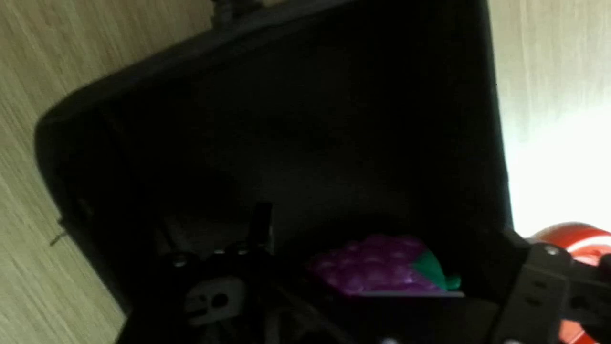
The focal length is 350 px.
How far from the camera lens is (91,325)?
0.561 feet

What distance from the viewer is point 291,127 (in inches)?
6.67

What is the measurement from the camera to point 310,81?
166 millimetres

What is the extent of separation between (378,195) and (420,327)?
11.5cm

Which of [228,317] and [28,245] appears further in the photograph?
[28,245]

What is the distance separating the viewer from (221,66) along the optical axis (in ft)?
0.50

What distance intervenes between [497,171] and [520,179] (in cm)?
10.7

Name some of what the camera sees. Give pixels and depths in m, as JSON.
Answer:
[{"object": "grapes", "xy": [375, 266], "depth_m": 0.170}]

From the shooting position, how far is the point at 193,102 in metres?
0.15

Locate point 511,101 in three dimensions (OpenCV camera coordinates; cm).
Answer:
(12.4, -4.3, 21.0)

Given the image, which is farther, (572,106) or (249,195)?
(572,106)

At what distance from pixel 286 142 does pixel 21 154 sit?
0.359 feet

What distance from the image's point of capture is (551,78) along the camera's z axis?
0.21m

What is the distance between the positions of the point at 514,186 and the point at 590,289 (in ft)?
0.43

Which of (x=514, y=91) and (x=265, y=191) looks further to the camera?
(x=514, y=91)

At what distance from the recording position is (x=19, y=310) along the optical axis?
15.9cm

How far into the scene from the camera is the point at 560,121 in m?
0.23

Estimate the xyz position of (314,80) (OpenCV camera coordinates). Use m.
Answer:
(0.004, -0.045, 0.166)
